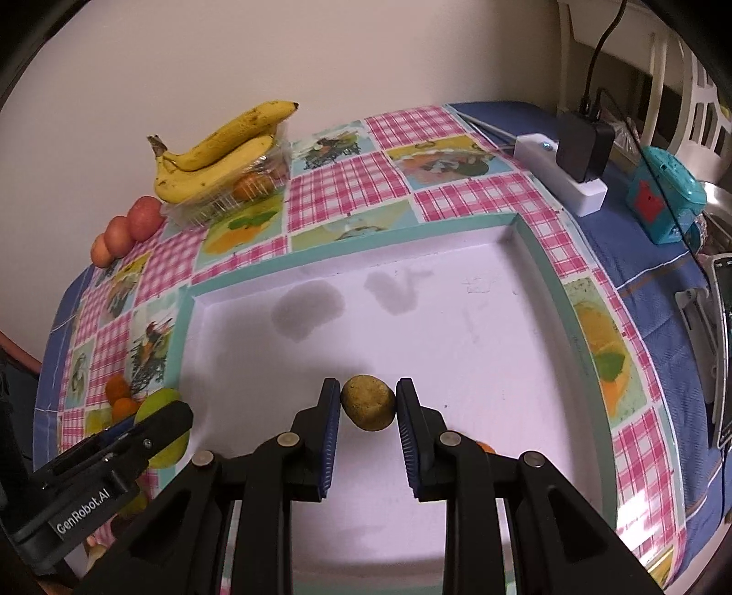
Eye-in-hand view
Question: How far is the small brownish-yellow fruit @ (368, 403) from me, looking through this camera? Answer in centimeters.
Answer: 11.4

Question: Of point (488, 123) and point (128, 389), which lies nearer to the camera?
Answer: point (128, 389)

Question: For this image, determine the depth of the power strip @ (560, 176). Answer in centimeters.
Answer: 20.0

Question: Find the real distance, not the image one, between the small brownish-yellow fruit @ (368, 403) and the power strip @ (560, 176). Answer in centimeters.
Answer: 27.1

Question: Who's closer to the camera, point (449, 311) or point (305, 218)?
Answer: point (449, 311)

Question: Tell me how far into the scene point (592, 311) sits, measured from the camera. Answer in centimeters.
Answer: 16.0

